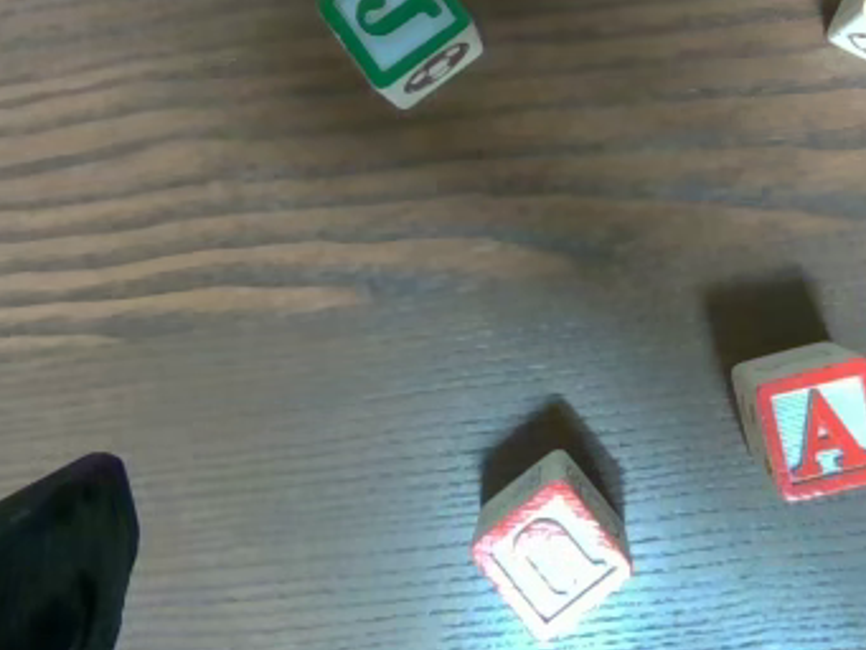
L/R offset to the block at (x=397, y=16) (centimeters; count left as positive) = 3.1
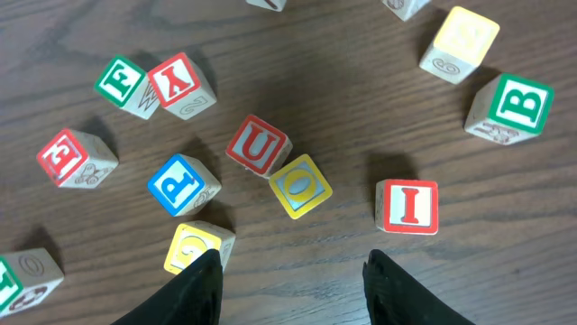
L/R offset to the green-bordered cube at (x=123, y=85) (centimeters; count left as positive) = 11.4
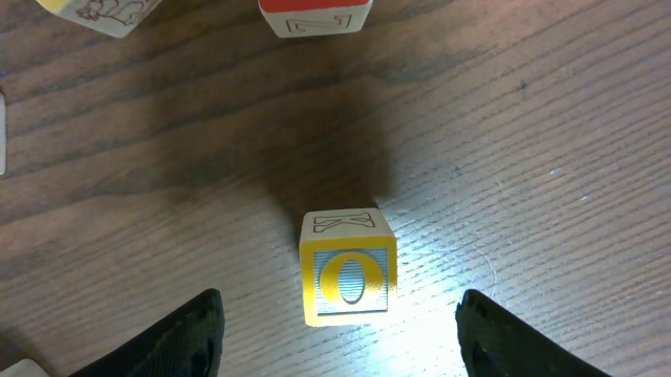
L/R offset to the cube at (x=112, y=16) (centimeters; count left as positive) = 6.7
